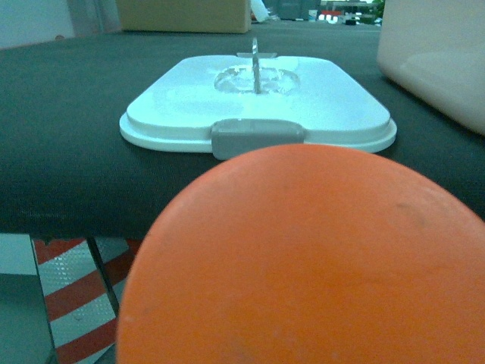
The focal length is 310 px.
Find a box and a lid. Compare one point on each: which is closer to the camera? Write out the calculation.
Box: pixel (221, 18), depth ≈ 110.5 cm
Lid: pixel (308, 92), depth ≈ 31.2 cm
Depths: 31.2 < 110.5
Answer: lid
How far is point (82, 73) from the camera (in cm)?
48.4
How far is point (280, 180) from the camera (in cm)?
7.1
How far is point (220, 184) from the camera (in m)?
0.07
